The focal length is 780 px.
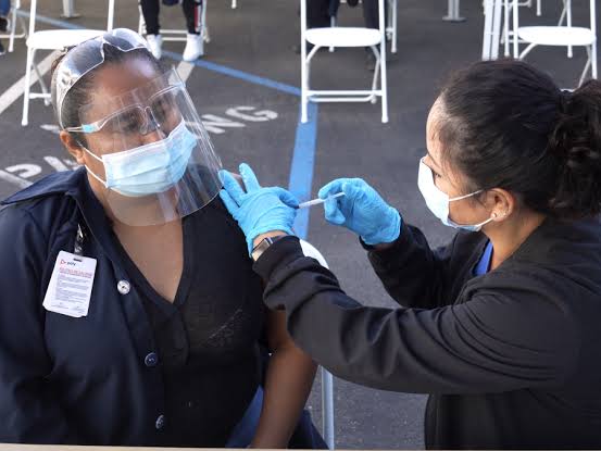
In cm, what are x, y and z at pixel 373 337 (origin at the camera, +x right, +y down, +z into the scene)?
(14, 21, 146)

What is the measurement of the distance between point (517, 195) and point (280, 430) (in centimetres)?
82

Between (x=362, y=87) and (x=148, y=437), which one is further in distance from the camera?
(x=362, y=87)

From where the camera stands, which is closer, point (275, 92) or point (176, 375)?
point (176, 375)

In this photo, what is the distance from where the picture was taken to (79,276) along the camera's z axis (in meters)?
1.61

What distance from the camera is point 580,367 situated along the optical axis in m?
1.41

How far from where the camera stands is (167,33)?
7.99 m

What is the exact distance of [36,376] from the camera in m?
1.62

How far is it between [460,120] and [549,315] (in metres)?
0.39

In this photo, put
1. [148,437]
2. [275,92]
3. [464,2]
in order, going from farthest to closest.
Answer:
1. [464,2]
2. [275,92]
3. [148,437]

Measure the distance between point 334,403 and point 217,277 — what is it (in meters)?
1.29

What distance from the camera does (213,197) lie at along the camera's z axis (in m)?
1.75

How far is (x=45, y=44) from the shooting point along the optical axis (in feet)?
17.9

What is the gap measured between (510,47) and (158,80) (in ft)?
21.9

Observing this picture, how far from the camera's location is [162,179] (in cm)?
167

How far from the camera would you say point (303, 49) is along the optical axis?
581 cm

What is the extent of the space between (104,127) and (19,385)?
547 mm

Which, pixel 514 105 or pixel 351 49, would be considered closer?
pixel 514 105

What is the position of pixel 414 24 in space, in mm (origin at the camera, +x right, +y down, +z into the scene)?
(1292, -2276, 8847)

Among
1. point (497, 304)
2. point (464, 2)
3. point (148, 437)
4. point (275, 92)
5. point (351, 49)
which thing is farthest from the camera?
point (464, 2)

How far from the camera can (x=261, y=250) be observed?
1624 mm

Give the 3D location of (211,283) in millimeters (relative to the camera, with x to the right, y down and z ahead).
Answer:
(-196, 127, 1730)

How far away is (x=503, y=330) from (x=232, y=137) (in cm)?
419
